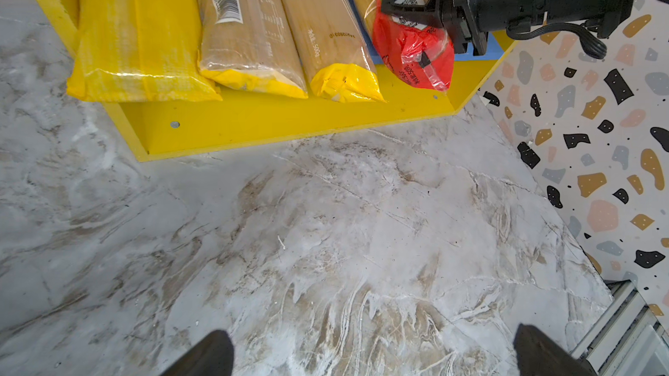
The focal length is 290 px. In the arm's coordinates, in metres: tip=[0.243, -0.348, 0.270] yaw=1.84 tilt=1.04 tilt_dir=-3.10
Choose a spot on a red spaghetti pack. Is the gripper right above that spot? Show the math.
Red spaghetti pack: at (413, 57)
Going straight down, the gripper lands at: (287, 361)
Offset right in the picture ≈ 0.072 m
Offset up in the picture ≈ 0.255 m
Picture right, in the arm's axes = (cos(yaw), sin(yaw)) = (cos(1.84), sin(1.84)) = (-0.266, 0.964)
Picture up, in the arm's axes = (-sin(yaw), cos(yaw)) = (-0.964, -0.266)
Move = offset right × picture right + offset up × picture up = 0.072 × (-0.266, 0.964) + 0.255 × (-0.964, -0.266) = (-0.265, 0.002) m
Goal = tip + move = (0.243, -0.348) + (-0.265, 0.002) = (-0.022, -0.346) m
Length of the move = √((-0.265)² + 0.002²) = 0.265 m
Lined up (within 0.02 m)? 0.265 ≥ 0.02, so no
